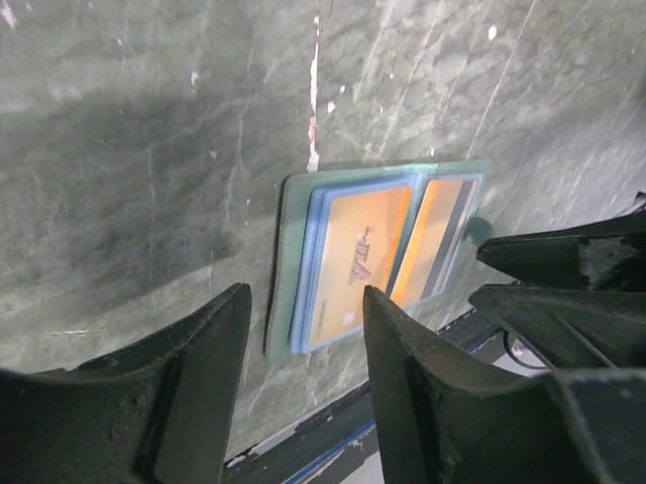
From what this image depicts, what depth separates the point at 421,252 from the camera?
0.249 meters

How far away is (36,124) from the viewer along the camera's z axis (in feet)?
0.348

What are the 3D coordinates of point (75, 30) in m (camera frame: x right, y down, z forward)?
(-0.065, -0.056, 0.103)

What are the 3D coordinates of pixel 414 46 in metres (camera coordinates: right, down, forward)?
(0.042, -0.090, 0.178)

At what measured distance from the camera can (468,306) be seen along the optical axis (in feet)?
1.160

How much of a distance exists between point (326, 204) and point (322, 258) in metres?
0.029

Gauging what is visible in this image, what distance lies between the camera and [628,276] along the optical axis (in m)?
0.199

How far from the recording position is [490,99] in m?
0.233

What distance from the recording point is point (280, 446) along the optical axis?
256mm

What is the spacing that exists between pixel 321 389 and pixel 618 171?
44.3cm

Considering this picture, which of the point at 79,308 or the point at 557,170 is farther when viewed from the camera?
the point at 557,170

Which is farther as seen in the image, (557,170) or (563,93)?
(557,170)

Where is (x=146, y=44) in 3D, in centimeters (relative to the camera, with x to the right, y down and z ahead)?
(-5.1, -5.8, 11.4)

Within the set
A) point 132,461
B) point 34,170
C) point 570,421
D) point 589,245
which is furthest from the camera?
point 589,245

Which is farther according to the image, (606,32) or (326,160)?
(606,32)

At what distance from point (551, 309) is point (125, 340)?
182 mm

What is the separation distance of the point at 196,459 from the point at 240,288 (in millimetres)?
59

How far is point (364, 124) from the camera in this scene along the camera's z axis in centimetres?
18.0

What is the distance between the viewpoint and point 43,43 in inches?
3.93

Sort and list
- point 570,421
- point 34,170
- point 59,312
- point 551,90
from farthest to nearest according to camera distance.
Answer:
point 551,90, point 59,312, point 34,170, point 570,421

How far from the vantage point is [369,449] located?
0.338 meters

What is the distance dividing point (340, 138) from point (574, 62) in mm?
217

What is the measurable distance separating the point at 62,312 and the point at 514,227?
0.329m
